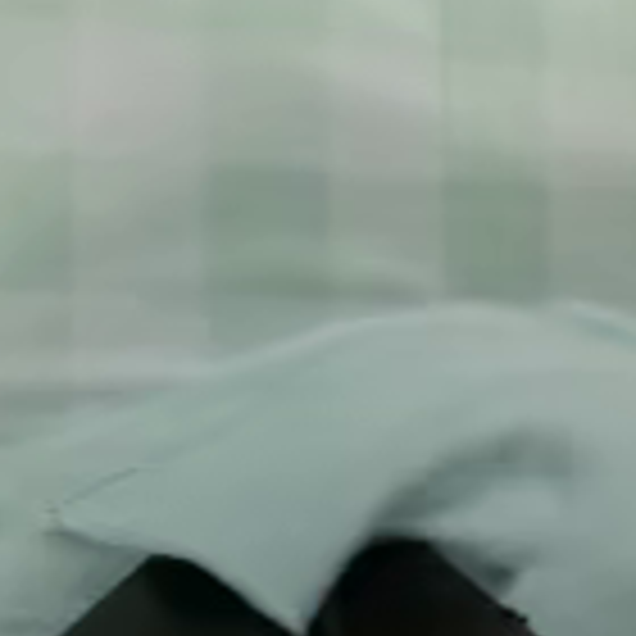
Query: distance from camera to pixel (306, 143)? Report lengths in centimeters. Digits only.
Result: 33.6
Query: Calculate the distance from pixel (270, 43) to pixel (306, 143). Report lengths in centimeters. Digits only.
Result: 3.2
Query: In this photo, does pixel (406, 124) lie less than 20 cm from the point the shot was taken from? Answer yes or no.
Result: no
Query: What's the spatial distance between pixel (88, 429) and pixel (52, 424)? Report lengths in centimeters. Digits only.
Result: 1.0
Query: Give the 3D distance separating pixel (306, 179) and pixel (220, 265). Report lengths in centimeters. Digits only.
Result: 3.9
Query: Determine whether pixel (270, 43) is located at a distance greater than 20 cm from the camera. Answer yes or no.
Result: yes
Query: how far away is pixel (88, 429) from the camera in this shot
Report lengths in centimeters. Digits only.
Result: 30.5
Query: What depth would a depth sensor at the camera report for pixel (220, 265)? Report lengths in centimeters. Digits only.
Result: 32.3
